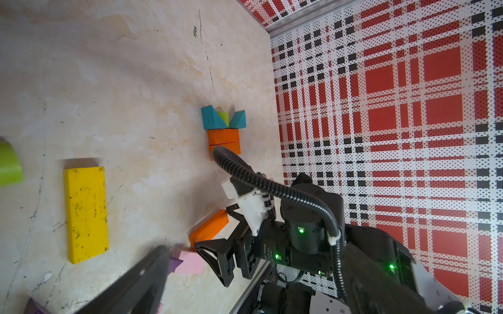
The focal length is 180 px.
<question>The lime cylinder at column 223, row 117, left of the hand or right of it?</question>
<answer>Left.</answer>
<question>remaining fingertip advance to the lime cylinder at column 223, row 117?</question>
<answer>Roughly 31.0 centimetres ahead of the tips.</answer>
